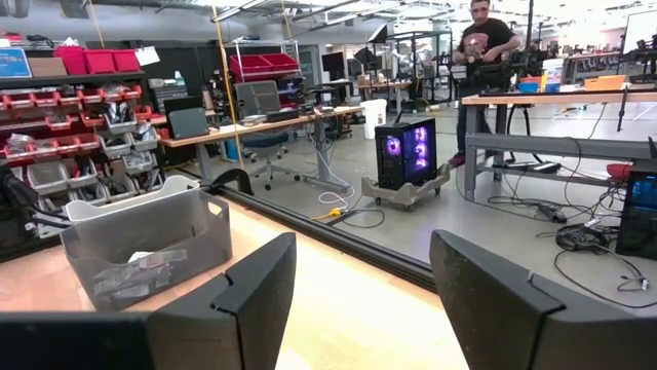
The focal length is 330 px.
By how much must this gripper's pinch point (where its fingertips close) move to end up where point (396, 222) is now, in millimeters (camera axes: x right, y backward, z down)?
(444, -2127, 221)

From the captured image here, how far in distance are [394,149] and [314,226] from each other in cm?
198.0

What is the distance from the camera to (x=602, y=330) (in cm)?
4.6

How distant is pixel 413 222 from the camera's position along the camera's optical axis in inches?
87.03

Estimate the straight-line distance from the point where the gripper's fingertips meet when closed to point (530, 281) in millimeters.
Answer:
51

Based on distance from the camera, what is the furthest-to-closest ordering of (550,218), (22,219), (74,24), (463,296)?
1. (74,24)
2. (550,218)
3. (22,219)
4. (463,296)

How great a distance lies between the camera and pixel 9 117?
163.7 centimetres

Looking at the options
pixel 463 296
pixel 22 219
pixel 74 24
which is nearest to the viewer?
pixel 463 296

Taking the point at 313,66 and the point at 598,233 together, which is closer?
the point at 598,233

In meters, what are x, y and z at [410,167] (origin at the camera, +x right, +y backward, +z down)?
(0.608, -2.499, -0.149)

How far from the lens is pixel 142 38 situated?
4404mm

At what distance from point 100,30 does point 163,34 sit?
731mm

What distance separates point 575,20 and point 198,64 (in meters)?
4.574

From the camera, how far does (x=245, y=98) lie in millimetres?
2863

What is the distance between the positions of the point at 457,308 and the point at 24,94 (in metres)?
2.258

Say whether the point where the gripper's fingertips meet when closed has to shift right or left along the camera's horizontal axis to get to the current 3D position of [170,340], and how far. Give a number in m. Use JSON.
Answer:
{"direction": "left", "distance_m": 0.029}

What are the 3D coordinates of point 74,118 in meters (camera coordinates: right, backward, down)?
(-1.398, -1.805, -0.373)

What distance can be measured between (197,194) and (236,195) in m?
0.186

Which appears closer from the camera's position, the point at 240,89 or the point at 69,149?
the point at 69,149

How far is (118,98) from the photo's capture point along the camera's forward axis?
76.57 inches

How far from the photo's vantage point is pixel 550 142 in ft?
5.485

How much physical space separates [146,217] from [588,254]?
2.002 meters

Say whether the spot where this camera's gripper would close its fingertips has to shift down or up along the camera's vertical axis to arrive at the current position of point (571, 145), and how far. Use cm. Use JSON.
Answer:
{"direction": "up", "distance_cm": 21.9}

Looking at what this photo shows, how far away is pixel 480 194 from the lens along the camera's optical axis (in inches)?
100.07

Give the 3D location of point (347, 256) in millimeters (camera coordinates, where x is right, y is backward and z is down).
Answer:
(26, -475, 99)

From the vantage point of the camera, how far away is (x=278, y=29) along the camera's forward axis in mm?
4756
